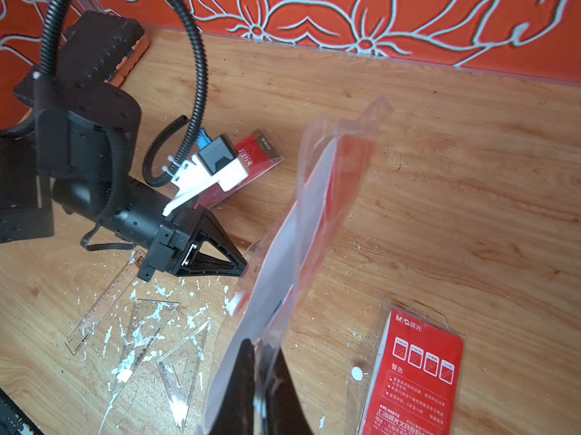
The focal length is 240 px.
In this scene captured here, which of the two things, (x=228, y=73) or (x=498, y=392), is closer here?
(x=498, y=392)

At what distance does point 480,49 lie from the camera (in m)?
0.435

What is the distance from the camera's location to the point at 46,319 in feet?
1.111

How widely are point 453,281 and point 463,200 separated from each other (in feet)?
0.349

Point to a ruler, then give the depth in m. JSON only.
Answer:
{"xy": [104, 305], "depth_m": 0.341}

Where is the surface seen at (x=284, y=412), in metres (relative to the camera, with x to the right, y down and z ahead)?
(-0.002, 0.046, 0.063)

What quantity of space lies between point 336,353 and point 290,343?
56mm

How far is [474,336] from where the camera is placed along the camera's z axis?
0.308 metres

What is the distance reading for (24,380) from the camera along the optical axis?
310 millimetres

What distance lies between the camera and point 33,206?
0.543 ft

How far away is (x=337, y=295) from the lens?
0.329 metres

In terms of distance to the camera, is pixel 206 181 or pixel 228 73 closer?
pixel 206 181

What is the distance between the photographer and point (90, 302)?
1.128 ft

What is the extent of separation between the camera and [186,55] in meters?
0.523

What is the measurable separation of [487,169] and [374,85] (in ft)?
0.694

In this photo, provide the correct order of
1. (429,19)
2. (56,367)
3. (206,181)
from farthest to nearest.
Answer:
1. (429,19)
2. (56,367)
3. (206,181)

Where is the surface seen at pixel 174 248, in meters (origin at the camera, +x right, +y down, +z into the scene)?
(-0.110, 0.027, 0.220)

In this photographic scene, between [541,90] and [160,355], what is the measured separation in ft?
2.174
